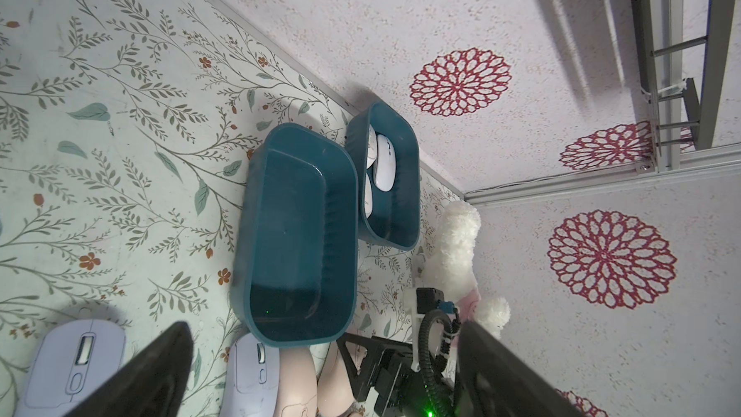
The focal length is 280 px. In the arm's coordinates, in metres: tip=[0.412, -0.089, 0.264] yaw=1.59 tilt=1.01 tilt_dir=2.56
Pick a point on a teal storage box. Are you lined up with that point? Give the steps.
Teal storage box: pixel (294, 284)
Where the gripper would land if lowered vertically: (155, 294)
Offset right in the picture ≈ 0.171 m
Offset up in the picture ≈ 0.003 m
Picture right, in the arm's axes = (cos(yaw), sin(yaw)) = (cos(1.59), sin(1.59)) = (-0.019, 1.000)
Picture up, in the arm's axes = (-sin(yaw), cos(yaw)) = (-1.000, -0.019)
Move = offset right · picture right + offset up · picture up = 0.171 · (-0.019, 1.000) + 0.003 · (-1.000, -0.019) = (-0.006, 0.171) m
Goal = tip + move = (0.412, -0.089) + (-0.006, 0.171) = (0.406, 0.082) m
Length of the move = √((-0.006)² + 0.171²) = 0.171 m
Lined up (within 0.02 m)? 0.171 ≥ 0.02, so no
